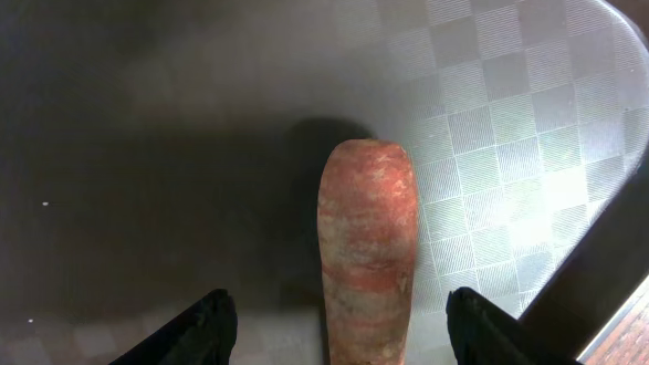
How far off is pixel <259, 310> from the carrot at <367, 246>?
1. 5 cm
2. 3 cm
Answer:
1
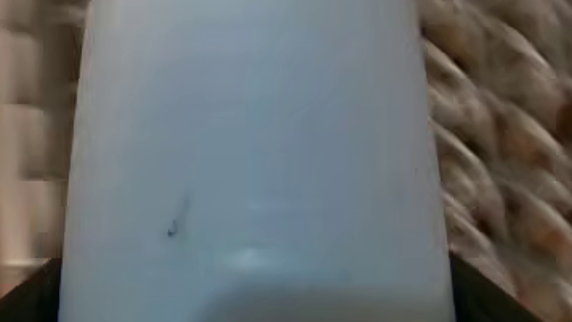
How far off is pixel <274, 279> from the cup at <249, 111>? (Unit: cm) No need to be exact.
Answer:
2 cm
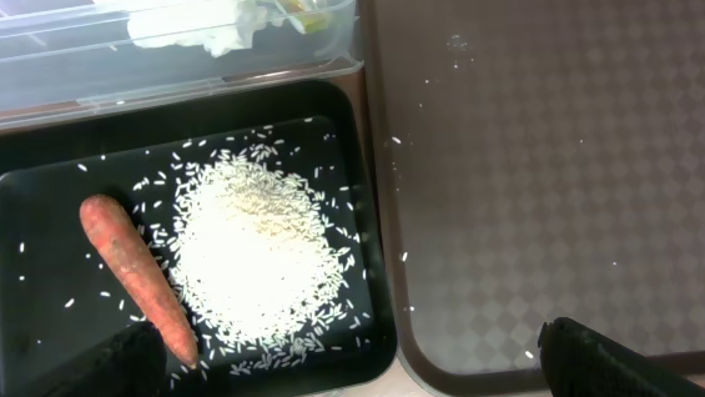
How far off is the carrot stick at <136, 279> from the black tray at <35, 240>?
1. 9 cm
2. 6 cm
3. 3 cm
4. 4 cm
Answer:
1
